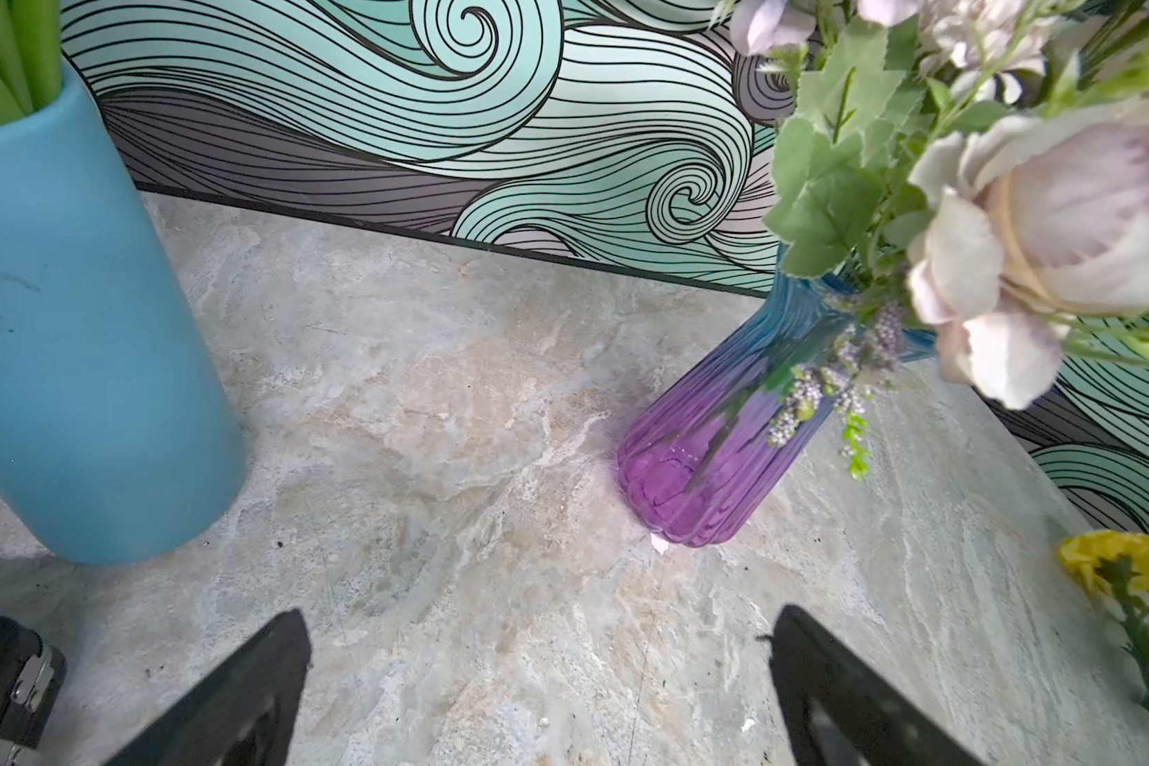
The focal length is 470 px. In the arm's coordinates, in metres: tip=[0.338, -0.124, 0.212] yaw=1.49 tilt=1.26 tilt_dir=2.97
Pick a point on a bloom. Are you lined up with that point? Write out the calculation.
Bloom: pixel (1071, 203)
Going straight down, the gripper lands at: (428, 758)
Gap right in the picture ≈ 0.097 m
Gap up in the picture ≈ 0.062 m
Picture right, in the arm's axes = (cos(yaw), sin(yaw)) = (cos(1.49), sin(1.49)) = (0.081, 0.997)
Picture up, in the arm's axes = (-sin(yaw), cos(yaw)) = (-0.997, 0.081)
Move = gap right * picture right + gap up * picture up = 0.097 * (0.081, 0.997) + 0.062 * (-0.997, 0.081) = (-0.054, 0.102) m
Target = tip + move = (0.338, -0.124) + (-0.054, 0.102) = (0.284, -0.022) m
Distance to move = sqrt((-0.054)^2 + 0.102^2) = 0.115 m
Lined up (within 0.02 m)? 0.115 >= 0.02, so no
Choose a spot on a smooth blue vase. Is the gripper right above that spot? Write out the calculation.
Smooth blue vase: pixel (45, 347)
Going straight down, the gripper lands at: (428, 758)
Gap right in the picture ≈ -0.157 m
Gap up in the picture ≈ 0.082 m
Picture right, in the arm's axes = (cos(yaw), sin(yaw)) = (cos(1.49), sin(1.49)) = (0.081, 0.997)
Picture up, in the arm's axes = (-sin(yaw), cos(yaw)) = (-0.997, 0.081)
Move = gap right * picture right + gap up * picture up = -0.157 * (0.081, 0.997) + 0.082 * (-0.997, 0.081) = (-0.094, -0.150) m
Target = tip + move = (0.338, -0.124) + (-0.094, -0.150) = (0.244, -0.274) m
Distance to move = sqrt((-0.094)^2 + (-0.150)^2) = 0.177 m
Lined up (within 0.02 m)? 0.177 >= 0.02, so no
